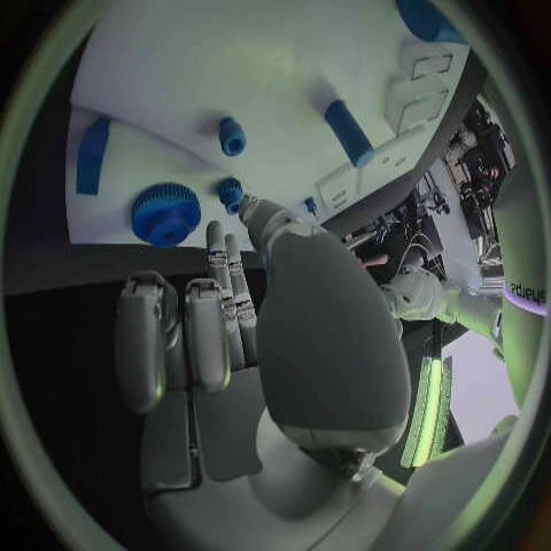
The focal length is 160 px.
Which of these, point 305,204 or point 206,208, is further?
point 305,204

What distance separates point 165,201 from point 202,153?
0.137 ft

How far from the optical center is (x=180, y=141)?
0.064 metres

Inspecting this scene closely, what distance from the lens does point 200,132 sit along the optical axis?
0.065 meters

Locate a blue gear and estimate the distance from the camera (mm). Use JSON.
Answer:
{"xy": [165, 214], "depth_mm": 98}

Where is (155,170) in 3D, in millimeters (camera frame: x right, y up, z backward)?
(-77, 56, -78)

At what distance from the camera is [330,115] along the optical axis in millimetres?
78

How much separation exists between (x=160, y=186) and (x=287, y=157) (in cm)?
10.2

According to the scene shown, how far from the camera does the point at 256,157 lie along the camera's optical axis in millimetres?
104

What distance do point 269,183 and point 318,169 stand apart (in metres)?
0.058

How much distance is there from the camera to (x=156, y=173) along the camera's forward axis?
3.16 inches

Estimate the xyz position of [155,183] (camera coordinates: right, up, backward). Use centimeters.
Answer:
(-8.3, 5.3, -8.6)

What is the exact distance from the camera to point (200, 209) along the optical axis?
0.409ft

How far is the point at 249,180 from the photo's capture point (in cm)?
12.8

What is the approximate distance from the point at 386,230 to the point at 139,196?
1.520m

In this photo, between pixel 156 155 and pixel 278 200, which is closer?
pixel 156 155

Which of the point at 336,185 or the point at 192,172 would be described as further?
the point at 336,185

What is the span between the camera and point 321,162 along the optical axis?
0.460 feet
